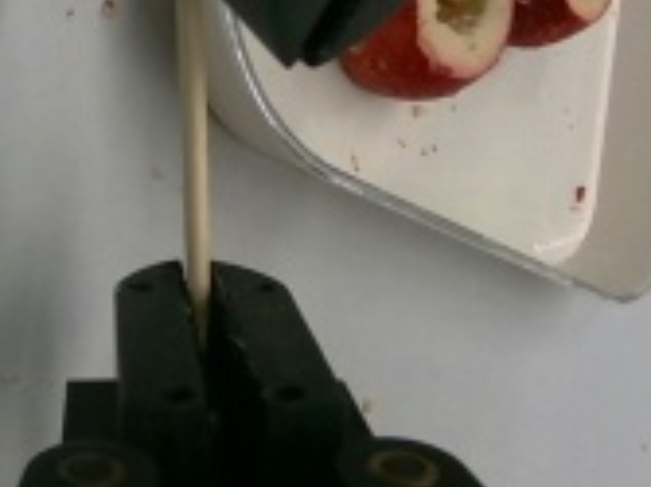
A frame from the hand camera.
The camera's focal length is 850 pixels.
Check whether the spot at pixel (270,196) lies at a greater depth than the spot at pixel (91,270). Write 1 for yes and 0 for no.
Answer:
1
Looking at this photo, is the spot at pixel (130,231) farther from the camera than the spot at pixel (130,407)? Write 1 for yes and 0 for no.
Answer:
1
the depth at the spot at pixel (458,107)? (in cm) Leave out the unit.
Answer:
18.8
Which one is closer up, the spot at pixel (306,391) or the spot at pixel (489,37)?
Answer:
spot at pixel (306,391)
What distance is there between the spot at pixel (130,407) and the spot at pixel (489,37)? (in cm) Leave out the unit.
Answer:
11.0
